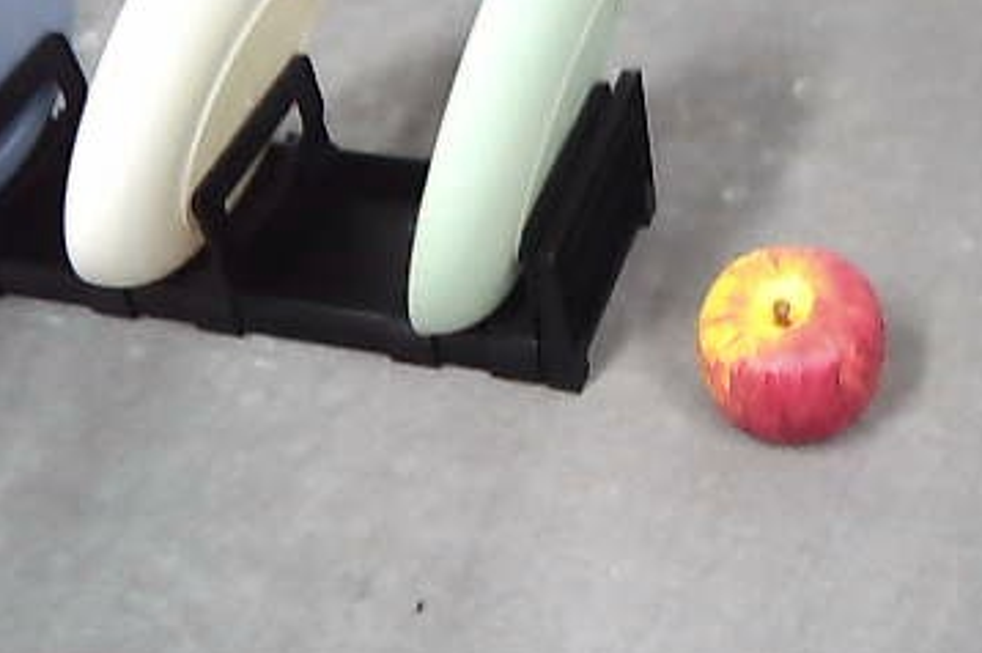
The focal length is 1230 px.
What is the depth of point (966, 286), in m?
0.528
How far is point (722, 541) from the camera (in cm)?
46.9
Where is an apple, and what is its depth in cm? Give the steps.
Pixel: (791, 327)
Edge pixels: (791, 248), (791, 443)
Apparent span = 443 - 248 = 195 px
True span ≈ 7.3 cm
Depth = focal length * true span / apparent span = 1230 * 7.3 / 195 = 46.0 cm
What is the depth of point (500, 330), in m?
0.513
